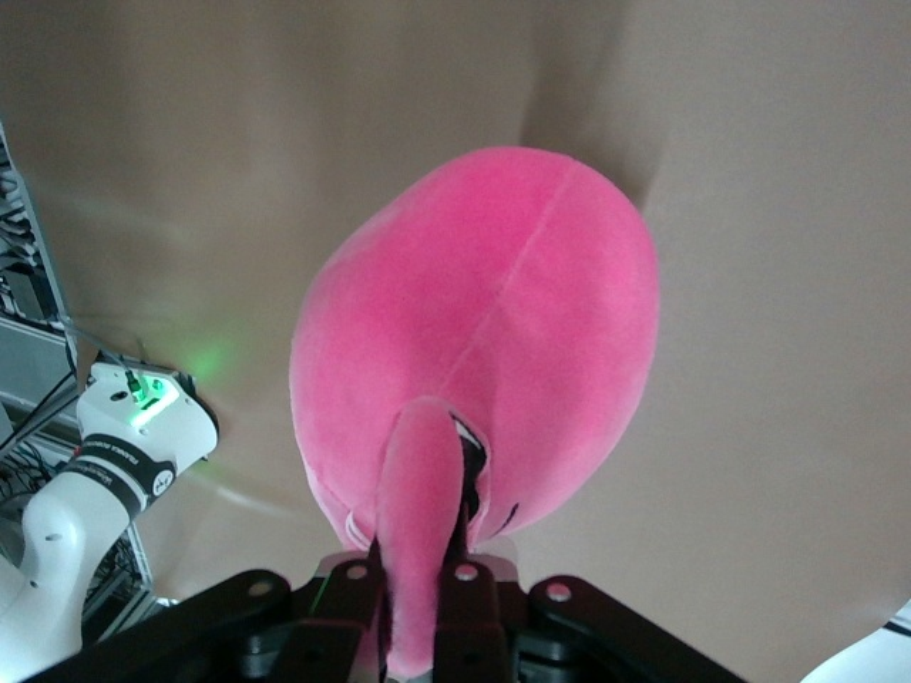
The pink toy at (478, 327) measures 158 millimetres across.
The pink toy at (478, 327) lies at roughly 171 millimetres from the camera.
